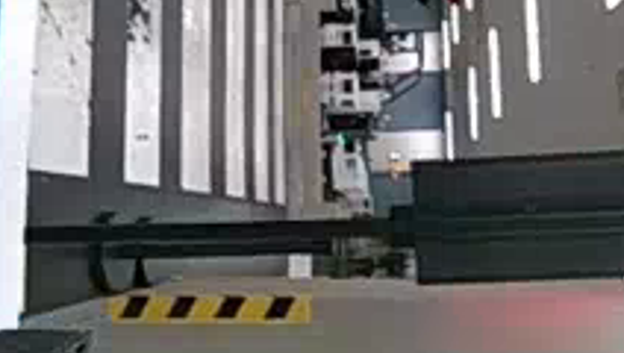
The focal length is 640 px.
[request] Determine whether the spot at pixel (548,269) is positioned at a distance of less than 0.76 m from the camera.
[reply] no
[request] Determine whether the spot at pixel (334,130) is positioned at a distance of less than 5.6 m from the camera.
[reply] no
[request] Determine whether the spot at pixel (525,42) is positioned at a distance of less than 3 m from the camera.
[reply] no
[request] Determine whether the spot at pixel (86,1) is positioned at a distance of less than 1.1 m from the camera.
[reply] no
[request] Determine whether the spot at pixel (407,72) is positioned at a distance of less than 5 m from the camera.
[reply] no
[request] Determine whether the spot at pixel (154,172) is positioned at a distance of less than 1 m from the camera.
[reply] no
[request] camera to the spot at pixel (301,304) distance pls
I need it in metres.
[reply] approximately 2.42 m
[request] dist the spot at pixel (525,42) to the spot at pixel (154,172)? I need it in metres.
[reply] approximately 5.07 m
